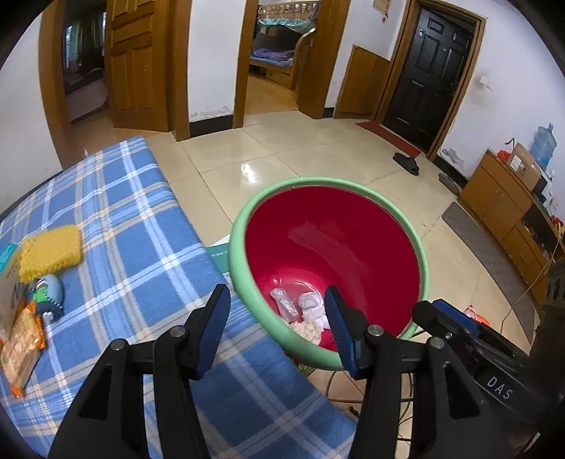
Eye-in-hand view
The blue checked table seen at column 134, row 212 sits 0.19 metres from the camera.
The distance from the spot at column 208, row 66 to the blue checked table seen at column 134, row 212 is 1.41 metres.
Behind the spot at column 299, row 276, at a greater camera distance, sits the spot at column 385, row 106, by 1.75 metres.
In this photo, of the spot at column 338, row 136 and the spot at column 208, row 66, the one closer to the camera is the spot at column 208, row 66.
Looking at the spot at column 293, row 64 and the spot at column 149, row 297, what sits nearer the lens is the spot at column 149, row 297.
